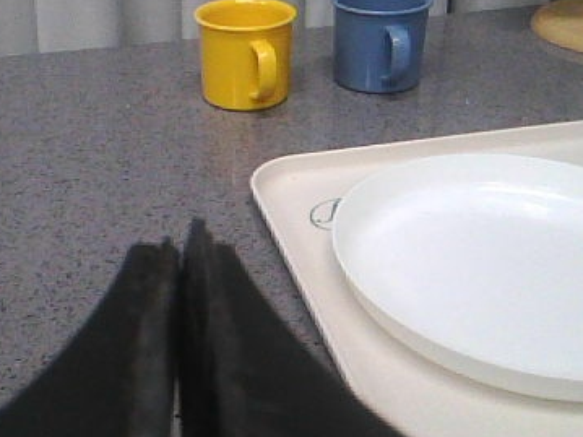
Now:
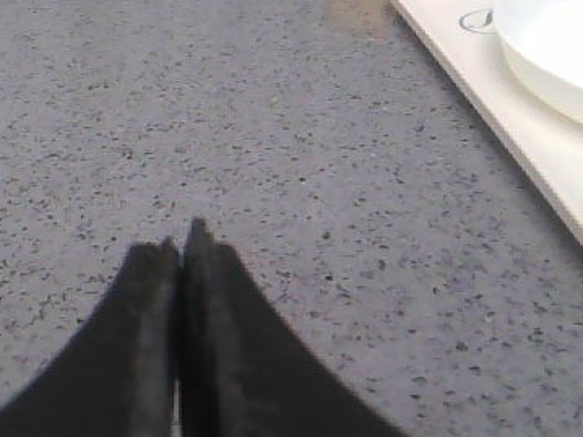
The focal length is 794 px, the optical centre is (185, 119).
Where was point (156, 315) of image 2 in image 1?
on the gripper
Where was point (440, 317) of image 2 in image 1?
out of view
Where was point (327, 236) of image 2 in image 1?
out of view
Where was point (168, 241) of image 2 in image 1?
on the gripper
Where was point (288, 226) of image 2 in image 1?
out of view
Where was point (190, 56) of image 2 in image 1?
[79, 266]
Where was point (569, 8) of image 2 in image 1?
[396, 205]
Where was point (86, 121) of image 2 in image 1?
out of view
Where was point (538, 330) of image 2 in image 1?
out of view
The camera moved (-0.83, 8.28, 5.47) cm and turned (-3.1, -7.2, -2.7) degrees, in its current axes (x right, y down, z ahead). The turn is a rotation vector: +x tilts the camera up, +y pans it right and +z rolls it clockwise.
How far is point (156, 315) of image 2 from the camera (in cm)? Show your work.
Match in image 1: it moves with the camera, so can't triangulate
Depth by eye ≈ 9.1 cm
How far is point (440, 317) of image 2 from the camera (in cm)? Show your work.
Match in image 1: out of view, so can't triangulate
Depth by eye ≈ 20.9 cm
